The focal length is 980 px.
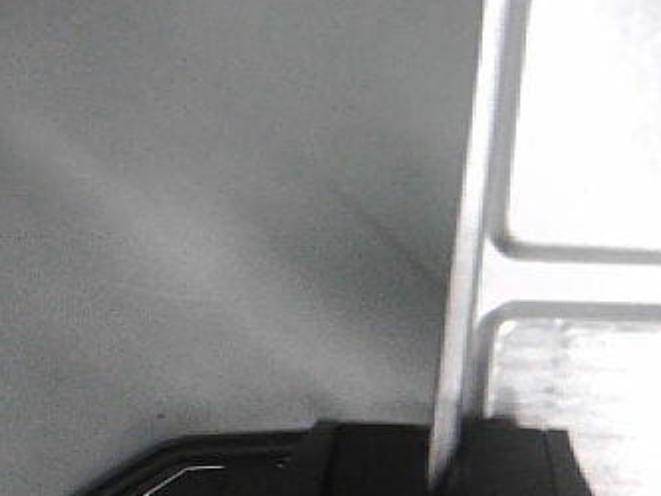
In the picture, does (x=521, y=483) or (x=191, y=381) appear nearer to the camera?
(x=521, y=483)

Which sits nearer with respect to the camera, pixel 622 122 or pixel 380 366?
pixel 622 122

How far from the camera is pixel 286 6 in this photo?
0.988 meters

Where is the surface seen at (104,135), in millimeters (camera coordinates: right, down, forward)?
(-218, -108, 980)

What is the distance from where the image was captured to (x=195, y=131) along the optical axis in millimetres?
977

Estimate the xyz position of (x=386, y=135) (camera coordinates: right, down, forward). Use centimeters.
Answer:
(5.7, -11.5, 100.2)

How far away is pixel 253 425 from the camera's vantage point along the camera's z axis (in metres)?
0.997

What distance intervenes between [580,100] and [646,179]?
16 mm

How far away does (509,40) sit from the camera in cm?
13.8

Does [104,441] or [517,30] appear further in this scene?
[104,441]

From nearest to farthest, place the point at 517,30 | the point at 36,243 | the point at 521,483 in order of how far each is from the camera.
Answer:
the point at 521,483
the point at 517,30
the point at 36,243

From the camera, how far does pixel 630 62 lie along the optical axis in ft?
0.466

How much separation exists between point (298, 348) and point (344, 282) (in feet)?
0.268

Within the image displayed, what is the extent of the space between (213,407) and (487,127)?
888 mm

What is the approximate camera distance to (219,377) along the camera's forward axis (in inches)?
39.04

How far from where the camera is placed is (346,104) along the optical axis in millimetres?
996

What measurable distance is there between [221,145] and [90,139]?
0.417ft

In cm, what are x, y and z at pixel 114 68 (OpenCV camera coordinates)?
(-21.1, -17.6, 99.5)

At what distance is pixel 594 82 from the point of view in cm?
14.2

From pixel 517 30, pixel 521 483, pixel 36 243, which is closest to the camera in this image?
pixel 521 483

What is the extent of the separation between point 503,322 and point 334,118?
0.866m

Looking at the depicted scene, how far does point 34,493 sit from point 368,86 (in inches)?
20.84

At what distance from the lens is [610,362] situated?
0.148 m
